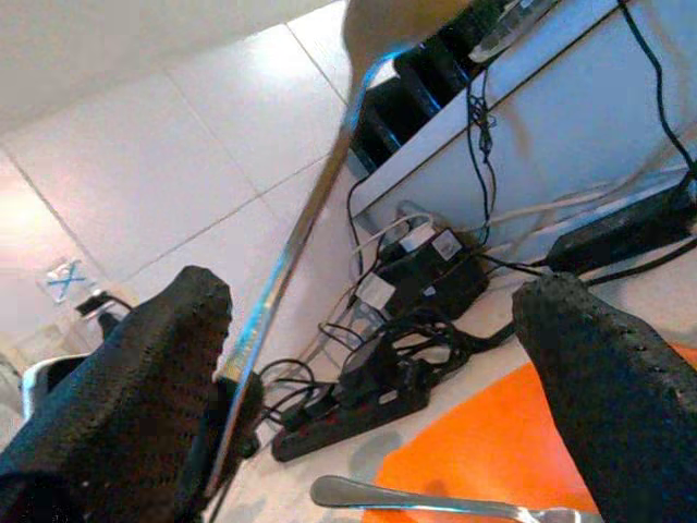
In camera coordinates, the spot at pixel <27, 187> has a depth of 67 centimetres.
The spot at pixel <25, 253> sits 65 centimetres from the camera.
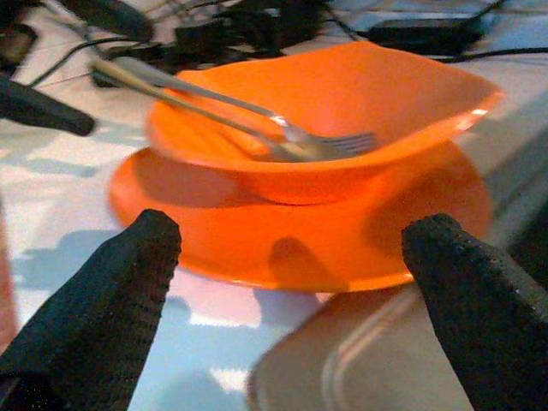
In camera coordinates, the spot at pixel <495, 28> has a depth of 40 centimetres.
The spot at pixel <143, 252> sits 7 centimetres from the camera.
